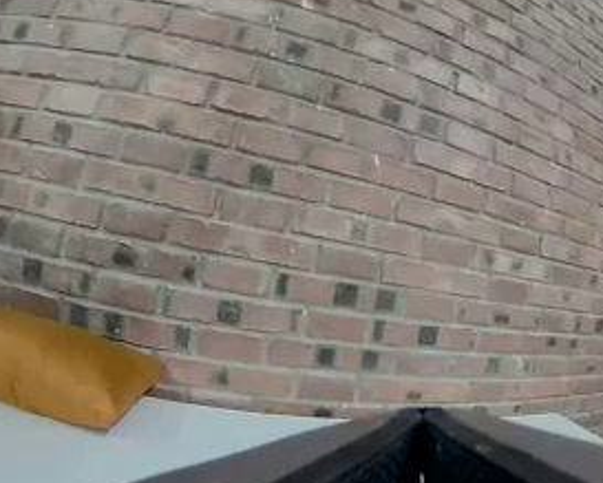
From the lens, the brick wall at pixel column 299, row 129 is about 58.1 centimetres away.
The distance between the lens and the surface at column 422, row 362 is 60.5 centimetres.
Looking through the camera, the surface at column 396, row 89 is about 58.9 centimetres away.
From where the picture was taken, the surface at column 180, row 409 is about 54.9 centimetres away.
The Euclidean distance from the brick wall at pixel column 299, row 129 to the surface at column 396, row 89 measures 20.4 centimetres.
